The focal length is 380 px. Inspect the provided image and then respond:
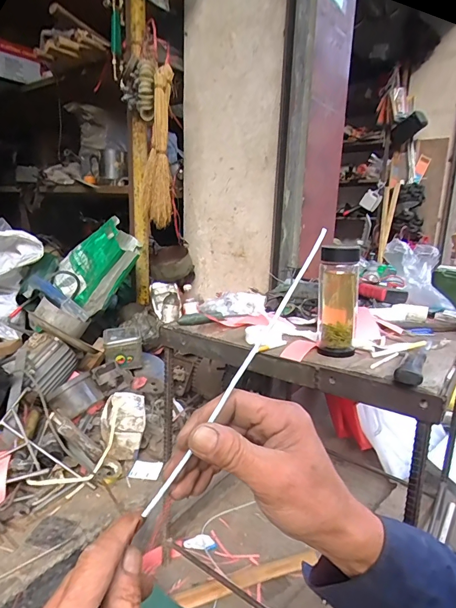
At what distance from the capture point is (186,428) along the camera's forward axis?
0.26 metres

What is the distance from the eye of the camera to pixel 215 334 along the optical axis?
2.526 ft

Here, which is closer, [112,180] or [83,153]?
[112,180]

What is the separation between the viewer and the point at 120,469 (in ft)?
3.25

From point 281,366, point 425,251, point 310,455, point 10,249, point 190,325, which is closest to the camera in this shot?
point 310,455

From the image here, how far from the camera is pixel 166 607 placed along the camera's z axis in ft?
2.70

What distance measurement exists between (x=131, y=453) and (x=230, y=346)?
52.7 cm

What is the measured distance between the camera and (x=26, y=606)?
70.2 centimetres

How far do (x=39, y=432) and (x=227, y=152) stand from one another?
45.66 inches

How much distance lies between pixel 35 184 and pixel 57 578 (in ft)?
5.95

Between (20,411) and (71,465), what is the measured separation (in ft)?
0.88

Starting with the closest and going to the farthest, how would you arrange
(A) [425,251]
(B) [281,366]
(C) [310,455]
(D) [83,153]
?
(C) [310,455], (B) [281,366], (A) [425,251], (D) [83,153]

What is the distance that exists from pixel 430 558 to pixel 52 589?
0.76m

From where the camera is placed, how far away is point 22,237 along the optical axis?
1.31m

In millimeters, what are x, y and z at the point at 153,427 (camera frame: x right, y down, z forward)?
(-223, 368, 1146)

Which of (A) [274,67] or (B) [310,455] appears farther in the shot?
(A) [274,67]

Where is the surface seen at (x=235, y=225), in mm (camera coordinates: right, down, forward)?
(27, -302, 1484)

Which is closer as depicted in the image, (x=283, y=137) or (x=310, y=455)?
(x=310, y=455)

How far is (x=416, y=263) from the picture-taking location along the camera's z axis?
3.024 feet

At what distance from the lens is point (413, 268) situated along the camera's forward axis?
928 mm

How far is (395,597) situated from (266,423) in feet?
0.48

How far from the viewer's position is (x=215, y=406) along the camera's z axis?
264 mm

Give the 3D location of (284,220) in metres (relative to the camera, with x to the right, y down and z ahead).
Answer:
(0.189, -0.278, 1.276)
